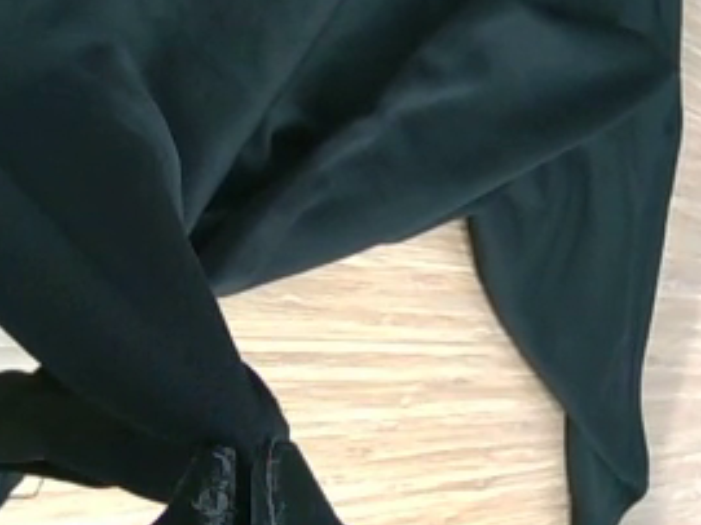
The spot at (660, 425) lies at roughly six hundred twenty-nine millimetres from the camera.
In camera coordinates, the spot at (588, 239) has a depth of five hundred seven millimetres.
The spot at (184, 14) has a depth from the camera of three hundred three millimetres.
From the lens, the spot at (399, 130) is about three hundred fifty-nine millimetres away.
A string stretched from the spot at (588, 239) to the spot at (399, 130) would measure one hundred eighty-one millimetres.
Of the spot at (508, 415) and the spot at (280, 156), the lower depth value goes to the spot at (280, 156).
